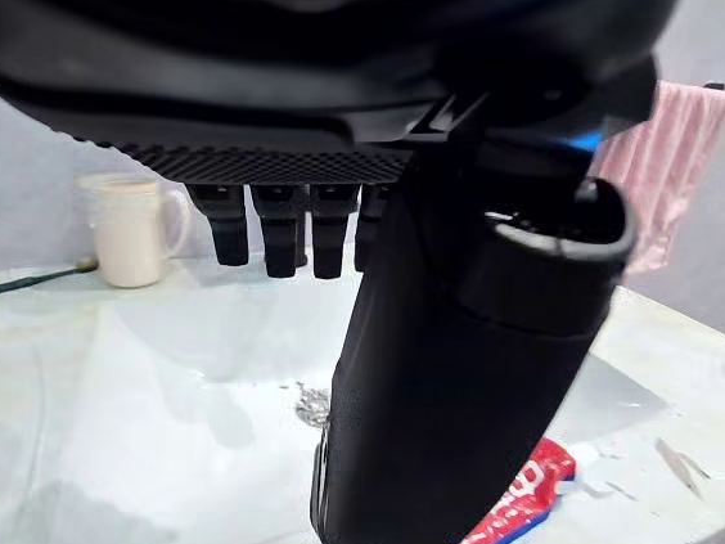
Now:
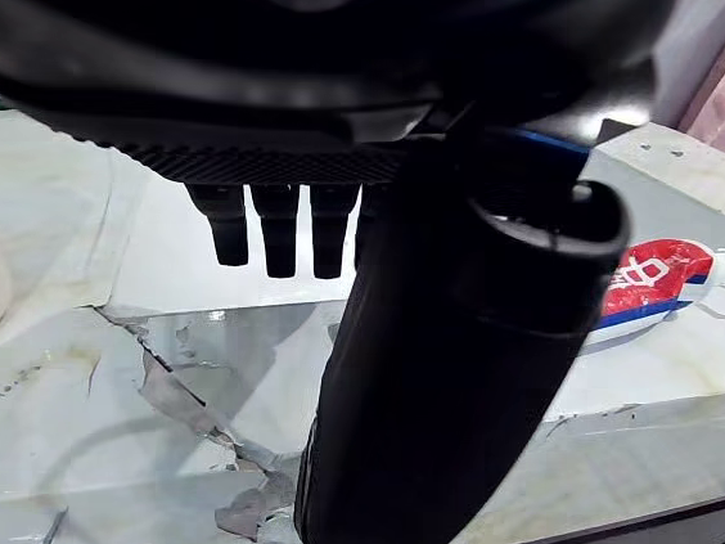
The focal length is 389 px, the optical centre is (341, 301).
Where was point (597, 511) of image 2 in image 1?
out of view
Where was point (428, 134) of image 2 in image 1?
on the gripper
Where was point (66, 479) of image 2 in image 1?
out of view
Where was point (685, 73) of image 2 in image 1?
hidden
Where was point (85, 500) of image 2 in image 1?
out of view
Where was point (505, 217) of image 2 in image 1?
on the gripper
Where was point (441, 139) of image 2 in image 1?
on the gripper
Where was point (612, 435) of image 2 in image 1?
out of view
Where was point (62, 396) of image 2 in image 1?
out of view
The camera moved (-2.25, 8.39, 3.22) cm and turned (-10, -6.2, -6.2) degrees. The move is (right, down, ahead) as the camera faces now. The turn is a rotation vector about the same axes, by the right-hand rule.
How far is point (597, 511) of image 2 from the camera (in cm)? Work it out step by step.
In image 1: out of view, so can't triangulate
Depth ≈ 24.3 cm
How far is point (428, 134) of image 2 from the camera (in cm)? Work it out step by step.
In image 1: it moves with the camera, so can't triangulate
Depth ≈ 5.5 cm
